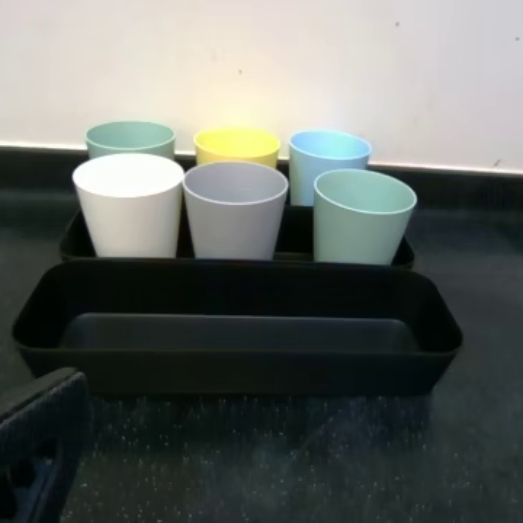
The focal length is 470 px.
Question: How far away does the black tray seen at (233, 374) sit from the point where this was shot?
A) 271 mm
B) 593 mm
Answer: A

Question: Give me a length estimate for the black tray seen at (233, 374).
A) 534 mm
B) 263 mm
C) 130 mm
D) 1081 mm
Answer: B

